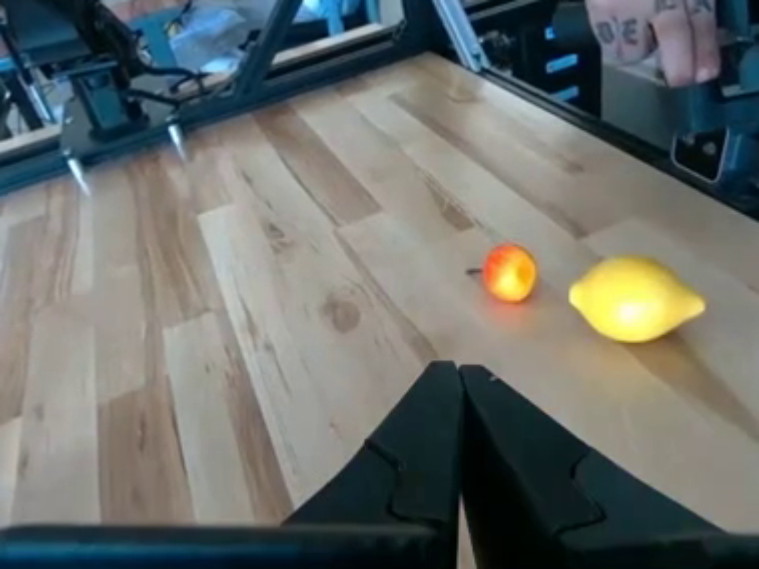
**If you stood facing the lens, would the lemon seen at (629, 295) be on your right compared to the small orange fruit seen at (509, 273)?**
No.

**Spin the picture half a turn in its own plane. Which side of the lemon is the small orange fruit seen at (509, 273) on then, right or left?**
Right.

